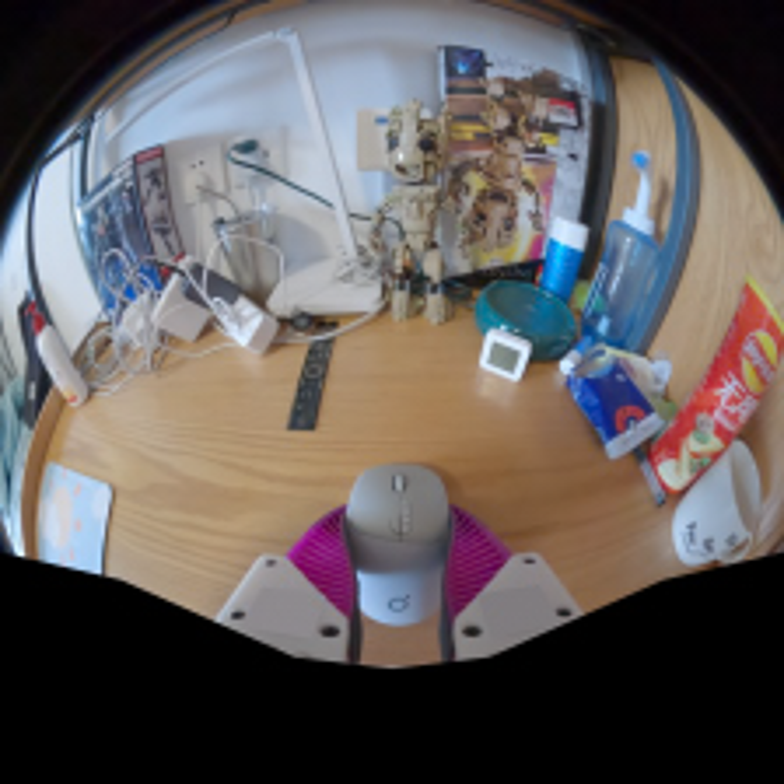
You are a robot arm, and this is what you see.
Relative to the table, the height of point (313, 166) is eighteen centimetres.
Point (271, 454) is zero centimetres above the table.
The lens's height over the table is twenty-one centimetres.
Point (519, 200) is fourteen centimetres above the table.
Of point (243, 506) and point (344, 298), point (344, 298) is higher.
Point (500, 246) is seven centimetres above the table.
